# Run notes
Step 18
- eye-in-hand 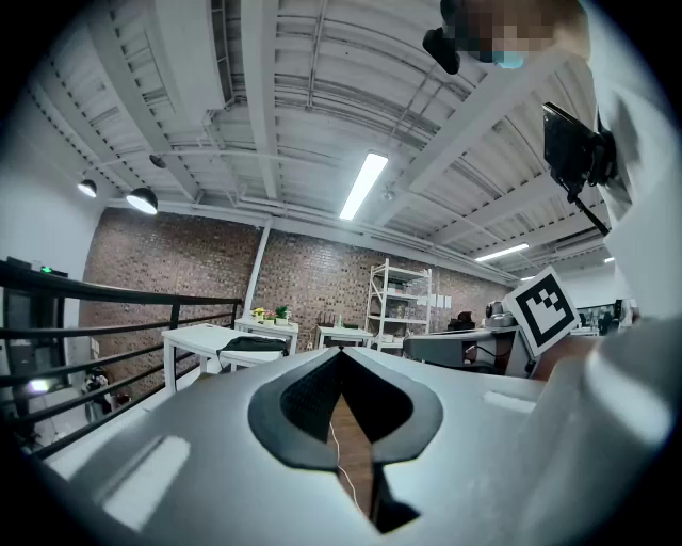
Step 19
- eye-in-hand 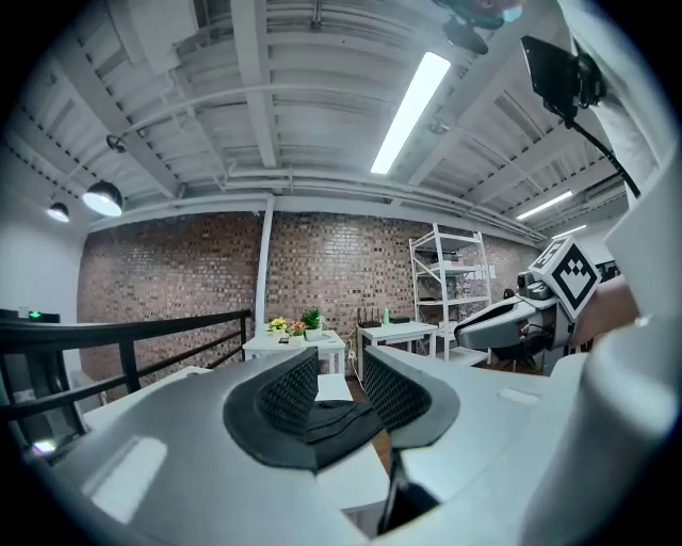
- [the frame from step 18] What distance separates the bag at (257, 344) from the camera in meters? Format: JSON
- {"answer_m": 0.92}
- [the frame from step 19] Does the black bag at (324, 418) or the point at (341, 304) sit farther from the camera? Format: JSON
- {"answer": "point at (341, 304)"}
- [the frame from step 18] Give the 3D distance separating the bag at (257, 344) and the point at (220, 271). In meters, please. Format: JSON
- {"answer_m": 2.27}
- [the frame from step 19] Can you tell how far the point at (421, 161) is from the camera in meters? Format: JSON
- {"answer_m": 1.62}
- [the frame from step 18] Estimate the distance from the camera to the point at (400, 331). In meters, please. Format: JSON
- {"answer_m": 3.08}
